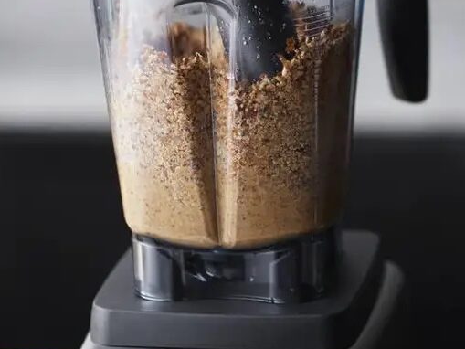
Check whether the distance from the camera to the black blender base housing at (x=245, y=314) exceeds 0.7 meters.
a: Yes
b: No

a

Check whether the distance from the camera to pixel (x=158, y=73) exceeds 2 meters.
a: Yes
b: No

b

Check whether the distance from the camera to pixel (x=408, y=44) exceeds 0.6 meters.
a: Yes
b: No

a

